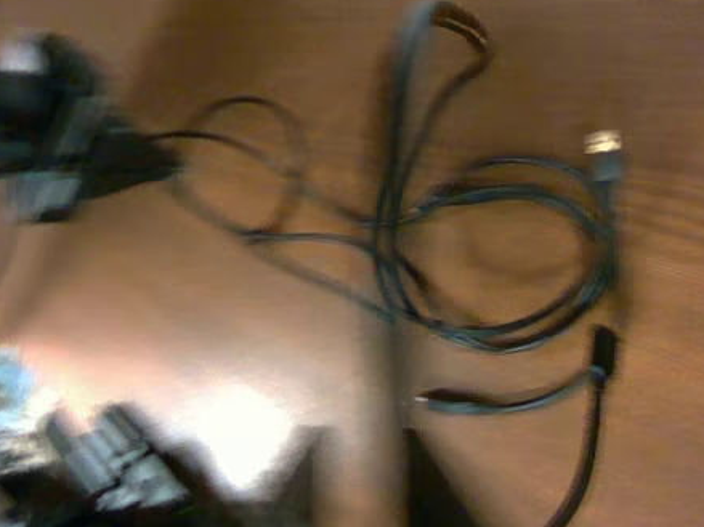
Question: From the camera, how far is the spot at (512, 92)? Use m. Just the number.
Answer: 0.401

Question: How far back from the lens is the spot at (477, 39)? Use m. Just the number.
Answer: 0.438

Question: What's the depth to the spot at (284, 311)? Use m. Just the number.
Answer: 0.470

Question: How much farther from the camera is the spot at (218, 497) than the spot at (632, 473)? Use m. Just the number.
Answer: 0.168

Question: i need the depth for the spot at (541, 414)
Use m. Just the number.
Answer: 0.315

